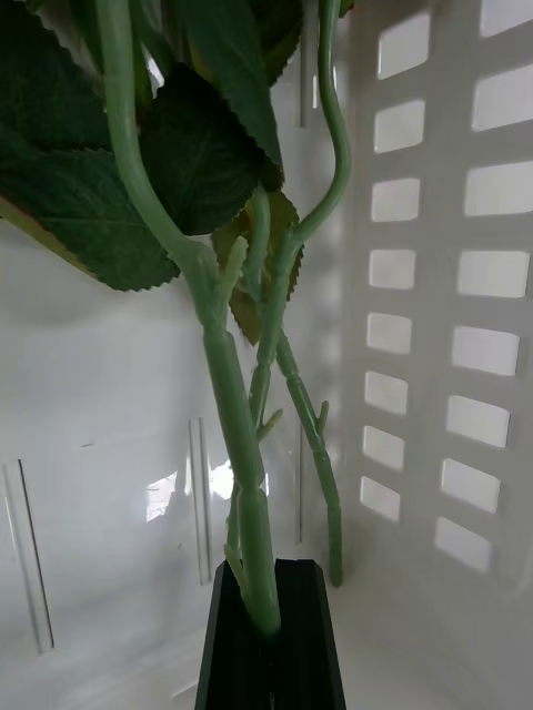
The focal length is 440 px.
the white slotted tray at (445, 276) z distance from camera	6 inches
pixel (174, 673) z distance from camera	7 inches
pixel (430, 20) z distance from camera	6 inches
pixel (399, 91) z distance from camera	6 inches
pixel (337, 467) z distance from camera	9 inches
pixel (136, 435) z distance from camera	6 inches
